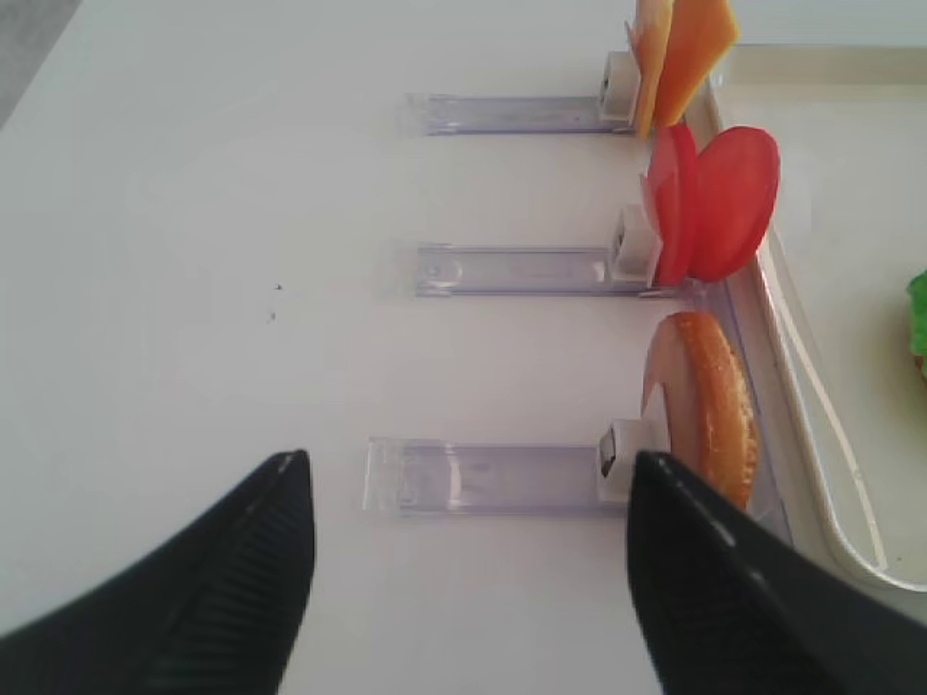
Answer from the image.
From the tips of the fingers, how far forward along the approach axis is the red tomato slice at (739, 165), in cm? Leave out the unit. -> 25
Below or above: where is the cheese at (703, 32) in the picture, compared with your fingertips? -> Above.
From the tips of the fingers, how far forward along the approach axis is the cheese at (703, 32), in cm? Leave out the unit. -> 33
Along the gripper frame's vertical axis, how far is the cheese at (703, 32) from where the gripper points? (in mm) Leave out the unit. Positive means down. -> -72
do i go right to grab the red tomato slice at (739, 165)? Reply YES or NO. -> YES.
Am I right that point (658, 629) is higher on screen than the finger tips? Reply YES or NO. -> NO.
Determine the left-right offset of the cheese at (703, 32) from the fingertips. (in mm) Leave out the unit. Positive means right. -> 138
